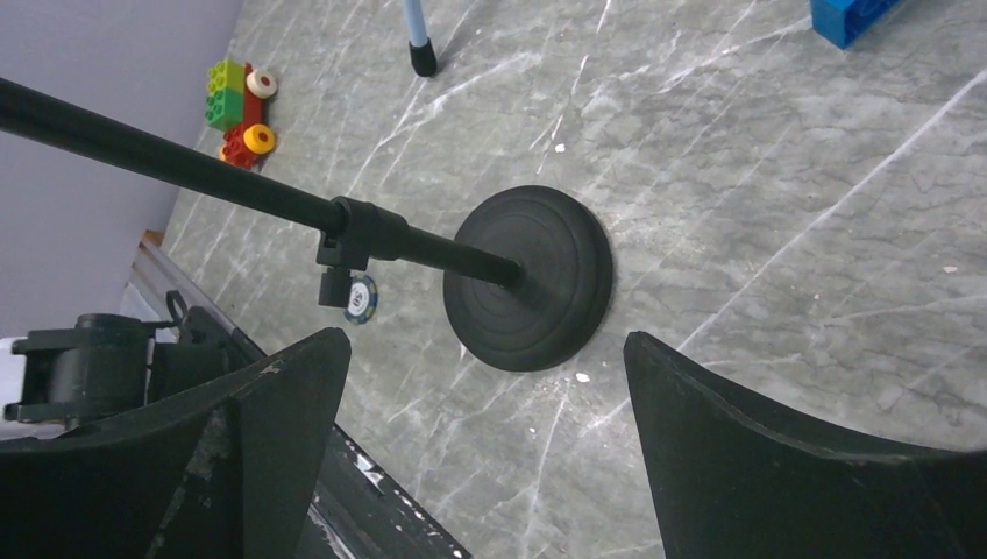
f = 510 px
> Find the left/right offset of the stand at [525, 261] relative to the tips of the gripper.
Roughly 0.7 inches to the right for the stand at [525, 261].
> How far forward must the end effector still travel before its fingertips draw even with the stand at [525, 261]?
Around 4.7 inches forward.
